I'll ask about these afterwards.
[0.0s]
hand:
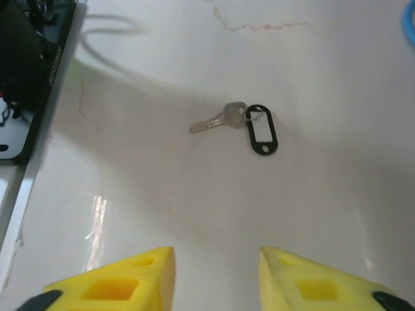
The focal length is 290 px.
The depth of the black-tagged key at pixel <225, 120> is 240 mm.
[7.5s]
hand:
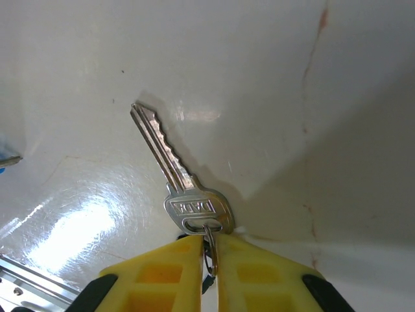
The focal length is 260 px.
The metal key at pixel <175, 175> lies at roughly 84 mm from the camera.
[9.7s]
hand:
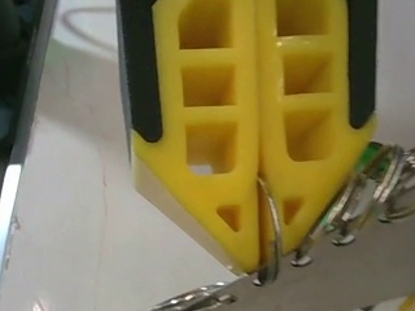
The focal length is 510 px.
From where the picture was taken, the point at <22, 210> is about 307 mm away.
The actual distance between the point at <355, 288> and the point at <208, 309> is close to 38 mm.
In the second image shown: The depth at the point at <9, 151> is 123 mm.
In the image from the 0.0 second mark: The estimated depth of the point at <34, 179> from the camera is 218 mm.
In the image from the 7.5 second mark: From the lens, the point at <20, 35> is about 79 mm away.
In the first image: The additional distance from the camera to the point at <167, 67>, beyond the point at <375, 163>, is 47 mm.
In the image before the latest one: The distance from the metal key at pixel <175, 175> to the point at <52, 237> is 128 mm.
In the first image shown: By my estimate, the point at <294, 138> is 232 mm from the camera.
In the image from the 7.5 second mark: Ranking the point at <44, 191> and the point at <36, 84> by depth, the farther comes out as the point at <44, 191>.
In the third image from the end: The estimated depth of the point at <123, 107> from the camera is 247 mm.
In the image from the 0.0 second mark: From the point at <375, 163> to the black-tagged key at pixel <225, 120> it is 125 mm.
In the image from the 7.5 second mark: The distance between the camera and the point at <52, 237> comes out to 164 mm.
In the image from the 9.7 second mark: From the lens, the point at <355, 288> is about 125 mm away.
